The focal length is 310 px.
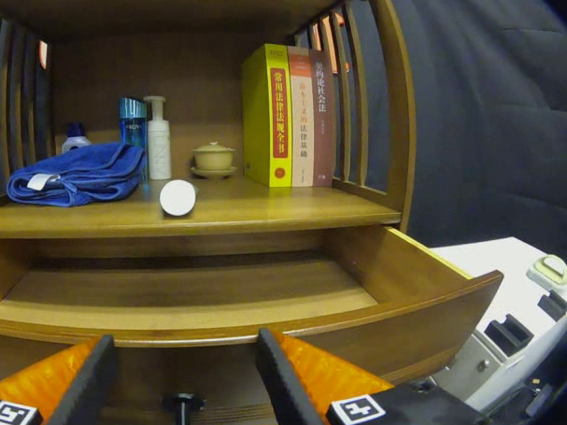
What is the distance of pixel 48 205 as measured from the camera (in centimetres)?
35.1

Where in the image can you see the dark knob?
(183, 418)

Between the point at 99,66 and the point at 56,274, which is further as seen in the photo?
the point at 99,66

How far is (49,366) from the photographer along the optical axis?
0.262 feet

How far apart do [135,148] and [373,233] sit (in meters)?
0.42

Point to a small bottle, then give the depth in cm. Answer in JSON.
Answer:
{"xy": [76, 140], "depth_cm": 52.0}

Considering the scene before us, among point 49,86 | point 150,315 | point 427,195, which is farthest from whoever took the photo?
point 427,195

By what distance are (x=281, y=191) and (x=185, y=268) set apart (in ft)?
0.72

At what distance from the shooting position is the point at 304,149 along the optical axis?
1.805 feet

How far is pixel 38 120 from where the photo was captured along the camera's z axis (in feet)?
1.52

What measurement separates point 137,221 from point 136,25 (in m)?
0.53

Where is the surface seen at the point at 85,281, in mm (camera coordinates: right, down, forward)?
(-296, 125, 386)

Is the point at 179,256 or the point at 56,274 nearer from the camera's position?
the point at 56,274

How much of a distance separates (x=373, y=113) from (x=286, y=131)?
0.61 m

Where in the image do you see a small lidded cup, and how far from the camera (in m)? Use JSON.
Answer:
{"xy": [213, 157], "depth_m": 0.591}

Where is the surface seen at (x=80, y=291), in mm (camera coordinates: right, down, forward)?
(-285, 136, 357)

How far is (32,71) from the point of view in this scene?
1.296ft

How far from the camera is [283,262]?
53.6cm

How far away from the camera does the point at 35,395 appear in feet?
0.19

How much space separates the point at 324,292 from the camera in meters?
0.44

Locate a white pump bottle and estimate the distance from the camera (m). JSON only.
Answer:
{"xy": [159, 140], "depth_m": 0.581}

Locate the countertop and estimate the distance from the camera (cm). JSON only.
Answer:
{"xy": [104, 219], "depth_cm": 31.8}
